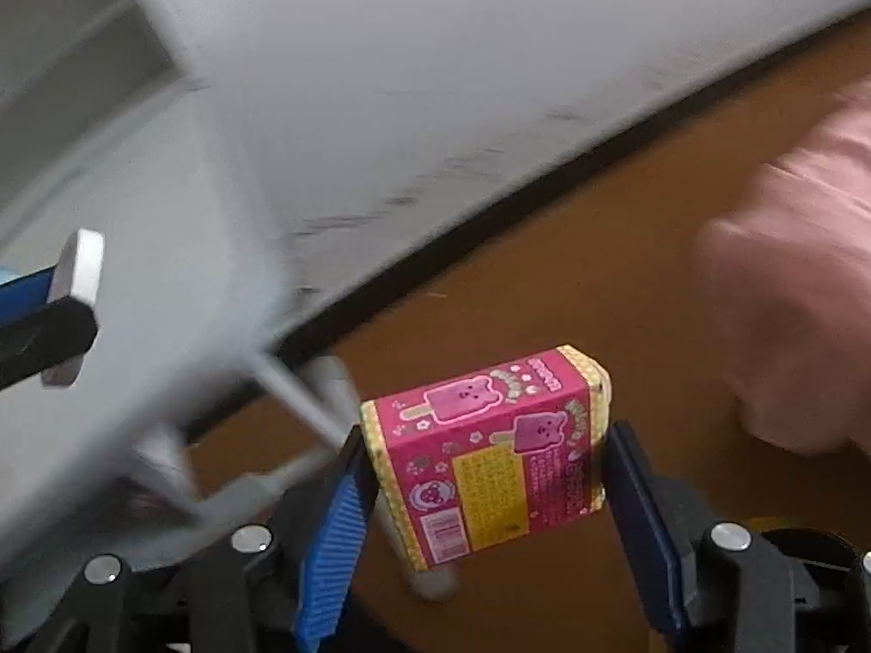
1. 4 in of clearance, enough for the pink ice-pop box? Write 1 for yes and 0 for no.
1
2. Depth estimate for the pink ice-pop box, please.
Approx. 4.1 in.
